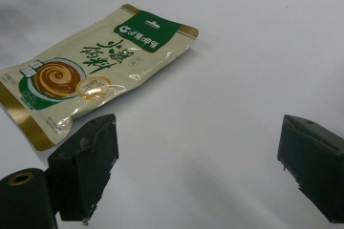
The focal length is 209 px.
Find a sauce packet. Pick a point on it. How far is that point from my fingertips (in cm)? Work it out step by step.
Where the fingertips would meet: at (196, 126), depth ≈ 11.2 cm
Sauce packet: at (87, 72), depth ≈ 19.3 cm
Forward = object depth − fingertip depth = 19.3 − 11.2 = 8.1 cm
Right of the fingertips ≈ -9.5 cm
Down from the fingertips ≈ -4.6 cm
Straight-line distance = √(forward² + right² + down²) = √(8.1² + (-9.5)² + (-4.6)²) = 13.3 cm
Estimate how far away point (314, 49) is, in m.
0.232
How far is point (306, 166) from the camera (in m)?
0.076
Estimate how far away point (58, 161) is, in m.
0.063
